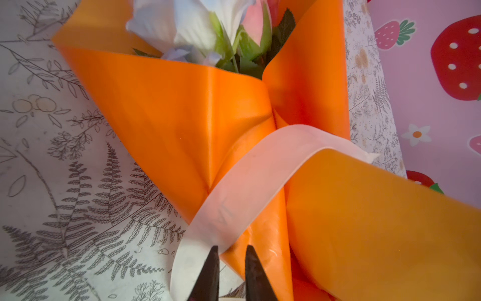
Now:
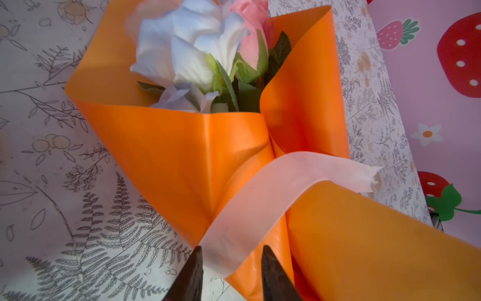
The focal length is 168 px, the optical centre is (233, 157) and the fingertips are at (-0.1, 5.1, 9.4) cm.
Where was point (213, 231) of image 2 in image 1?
[212, 201]
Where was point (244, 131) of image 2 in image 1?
[248, 96]
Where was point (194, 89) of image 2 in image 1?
[196, 52]
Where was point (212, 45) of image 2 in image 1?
[217, 5]
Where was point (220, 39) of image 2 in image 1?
[225, 1]
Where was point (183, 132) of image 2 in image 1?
[183, 87]
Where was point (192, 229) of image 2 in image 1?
[189, 199]
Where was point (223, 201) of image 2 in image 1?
[222, 171]
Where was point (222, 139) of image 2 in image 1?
[225, 101]
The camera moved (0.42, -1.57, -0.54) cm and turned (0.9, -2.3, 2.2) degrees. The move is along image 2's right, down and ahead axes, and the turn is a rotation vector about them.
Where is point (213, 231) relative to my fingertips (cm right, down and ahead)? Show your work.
Same point in image 1: (212, 201)
Lens distortion: small, but non-square pixels can throw off triangulation
Depth ≈ 9.4 cm
Right of the camera ≈ -1.1 cm
Down from the camera ≈ 3.8 cm
Offset = (right, down, depth) - fingertips = (-1.1, 3.8, 9.4) - (-0.1, 5.1, 9.4) = (-1.0, -1.3, 0.0) cm
Between the fingers? maybe
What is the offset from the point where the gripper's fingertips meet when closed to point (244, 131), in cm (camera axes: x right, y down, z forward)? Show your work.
Same point in image 1: (248, 96)
Lens distortion: small
Without the rotation = (248, 96) rotated by (-0.9, 2.3, -2.2) degrees = (252, 98)
Disparity in y = 98 - 131 = -33 px
Pixels from centre = 98 - 157 = -59 px
Depth = (focal length · move down - pixels from centre · move ahead) / disparity = (168 · (-1.57) - (-59) · (-0.54)) / (-33) = (-263.76 - 31.86) / (-33) = -295.62 / (-33) = 9.0 cm
Right of the camera = (x - centre x) · depth / focal length = (244 - 233) · 9.0 / 168 = 0.6 cm
Down from the camera = (y - centre y) · depth / focal length = (131 - 157) · 9.0 / 168 = -1.4 cm
Offset = (right, down, depth) - fingertips = (0.6, -1.4, 9.0) - (-0.1, 5.1, 9.4) = (0.7, -6.5, -0.4) cm
Between the fingers? no
